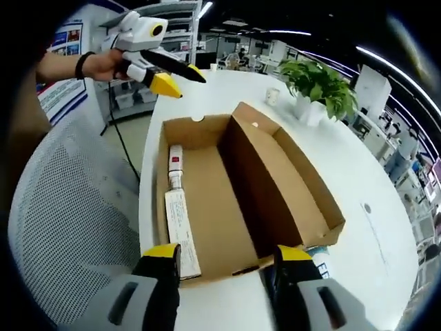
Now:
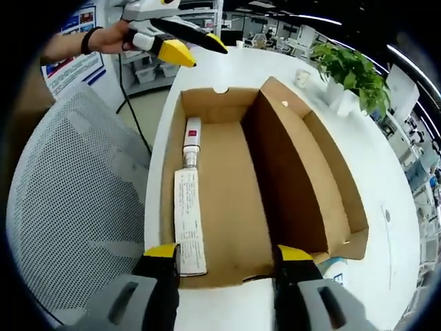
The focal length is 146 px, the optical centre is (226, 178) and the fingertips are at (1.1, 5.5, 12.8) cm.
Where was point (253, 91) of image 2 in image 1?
[225, 117]
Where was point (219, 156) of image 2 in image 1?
[200, 178]
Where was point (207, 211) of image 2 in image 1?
[196, 223]
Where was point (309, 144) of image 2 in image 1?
[279, 159]
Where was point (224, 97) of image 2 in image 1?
[201, 125]
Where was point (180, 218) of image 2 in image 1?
[173, 230]
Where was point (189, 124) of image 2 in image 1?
[171, 151]
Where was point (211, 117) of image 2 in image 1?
[191, 144]
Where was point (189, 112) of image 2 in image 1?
[171, 140]
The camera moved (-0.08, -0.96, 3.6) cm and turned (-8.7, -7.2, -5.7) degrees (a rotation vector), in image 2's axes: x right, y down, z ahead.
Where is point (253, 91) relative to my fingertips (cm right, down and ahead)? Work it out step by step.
Match in image 1: (225, 117)
Lens distortion: too large to triangulate
Depth by eye ≈ 24.1 cm
Right of the camera ≈ 5.1 cm
Down from the camera ≈ -16.7 cm
Offset = (right, down, depth) − fingertips = (5.1, -16.7, 24.1) − (1.1, 5.5, 12.8) = (4.0, -22.2, 11.3) cm
Would the fingertips close on that exact spot? no
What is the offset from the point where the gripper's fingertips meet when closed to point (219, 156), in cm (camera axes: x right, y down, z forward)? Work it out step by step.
Match in image 1: (200, 178)
Lens distortion: small
With the camera's turn undone = (200, 178) rotated by (8.7, 7.2, 5.7) degrees = (220, 154)
Parallax in y = 154 − 156 = -2 px, too small to triangulate
Depth by eye ≈ 25.4 cm
Right of the camera = (x − centre x) × depth ÷ focal length = (219 − 226) × 25.4 ÷ 146 = -1.2 cm
Down from the camera = (y − centre y) × depth ÷ focal length = (156 − 178) × 25.4 ÷ 146 = -3.8 cm
Offset = (right, down, depth) − fingertips = (-1.2, -3.8, 25.4) − (1.1, 5.5, 12.8) = (-2.3, -9.3, 12.6) cm
Would the fingertips close on that exact spot? no
